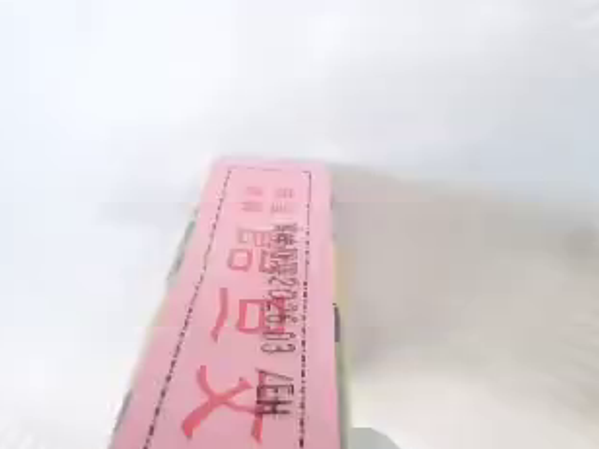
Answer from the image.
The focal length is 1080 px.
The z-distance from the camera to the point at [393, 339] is 6.7 in.
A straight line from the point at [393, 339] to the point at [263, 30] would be 2.1 in long.
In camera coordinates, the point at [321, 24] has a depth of 5.8 in.
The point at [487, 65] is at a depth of 5.8 in.
